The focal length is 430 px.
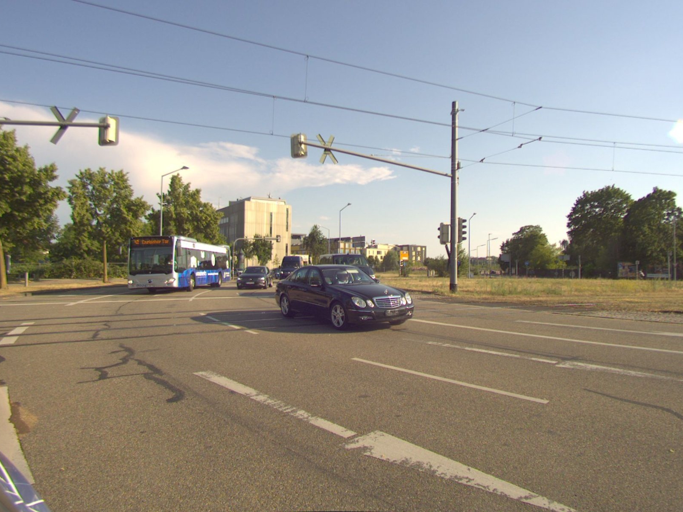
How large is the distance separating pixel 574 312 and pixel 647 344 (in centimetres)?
534

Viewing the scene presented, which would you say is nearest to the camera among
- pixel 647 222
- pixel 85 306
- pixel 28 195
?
pixel 85 306

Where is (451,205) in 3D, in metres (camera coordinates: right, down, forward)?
(5.03, -2.26, 19.54)

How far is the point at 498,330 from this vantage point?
31.6ft

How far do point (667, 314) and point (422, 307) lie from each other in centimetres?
696

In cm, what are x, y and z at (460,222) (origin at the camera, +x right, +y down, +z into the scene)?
(546, -148, 1962)

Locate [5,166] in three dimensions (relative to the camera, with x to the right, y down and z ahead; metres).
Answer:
(-18.16, -4.69, 22.84)

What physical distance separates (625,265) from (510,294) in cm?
7154

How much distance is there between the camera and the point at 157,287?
22.0 meters

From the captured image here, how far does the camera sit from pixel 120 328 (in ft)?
33.6

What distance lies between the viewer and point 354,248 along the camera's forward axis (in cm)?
4963

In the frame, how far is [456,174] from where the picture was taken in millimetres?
19552

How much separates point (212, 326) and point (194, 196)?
113 ft

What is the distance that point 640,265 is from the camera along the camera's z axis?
245ft

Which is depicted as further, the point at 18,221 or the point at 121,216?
the point at 121,216

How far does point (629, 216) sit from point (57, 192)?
287 ft

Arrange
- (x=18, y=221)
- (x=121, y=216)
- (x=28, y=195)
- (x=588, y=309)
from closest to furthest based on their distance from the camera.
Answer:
1. (x=588, y=309)
2. (x=28, y=195)
3. (x=18, y=221)
4. (x=121, y=216)

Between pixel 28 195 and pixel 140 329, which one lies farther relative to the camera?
pixel 28 195

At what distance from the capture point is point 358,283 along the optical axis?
11.4m

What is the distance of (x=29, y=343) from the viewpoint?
811 cm

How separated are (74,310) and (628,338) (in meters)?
16.3

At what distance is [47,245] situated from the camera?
1409 inches

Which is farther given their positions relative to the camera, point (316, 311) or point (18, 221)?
point (18, 221)
